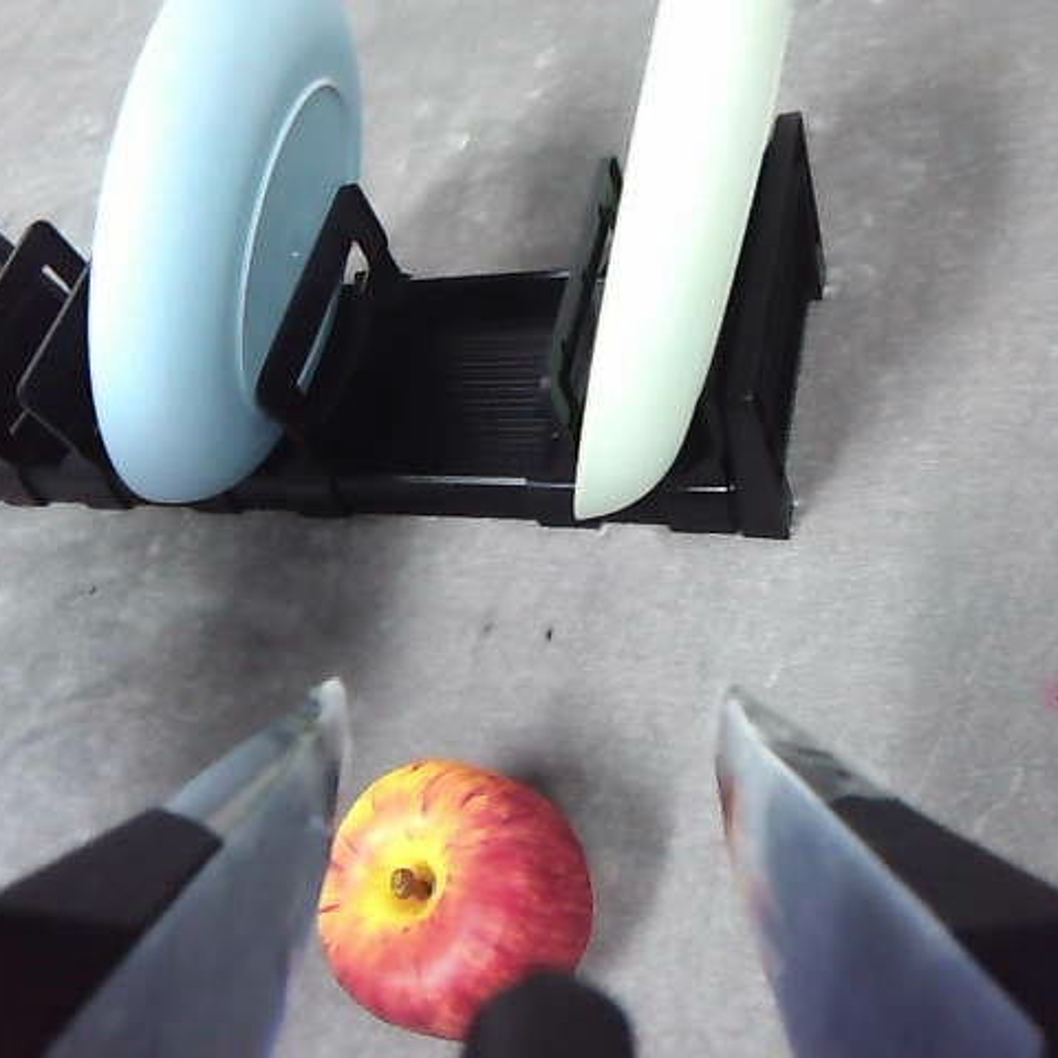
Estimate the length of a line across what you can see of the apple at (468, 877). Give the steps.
Real size ≈ 7.1 cm
Edges: (329, 965), (564, 817)
Size in pixels = √((564 − 329)² + (965 − 817)²) = 278 px
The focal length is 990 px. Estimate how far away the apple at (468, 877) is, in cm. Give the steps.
Depth = focal length × real size / size in pixels = 990 × 7.1 / 278 = 25.3 cm
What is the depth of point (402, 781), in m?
0.271
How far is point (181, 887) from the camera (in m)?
0.082
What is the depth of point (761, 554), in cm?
33.9
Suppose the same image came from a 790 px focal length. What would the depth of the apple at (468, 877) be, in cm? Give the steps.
Depth = focal length × real size / size in pixels = 790 × 7.1 / 278 = 20.2 cm
